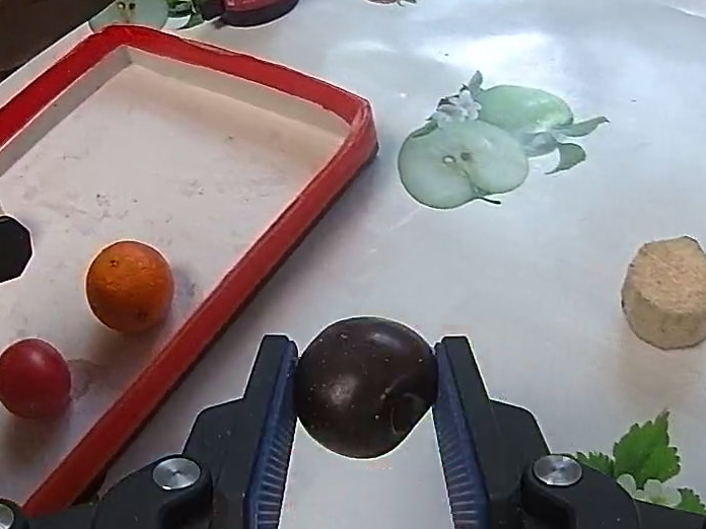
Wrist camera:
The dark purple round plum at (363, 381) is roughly 25 millimetres across.
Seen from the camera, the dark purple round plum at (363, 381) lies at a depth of 109 millimetres.
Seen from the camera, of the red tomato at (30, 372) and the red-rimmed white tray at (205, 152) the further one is the red-rimmed white tray.
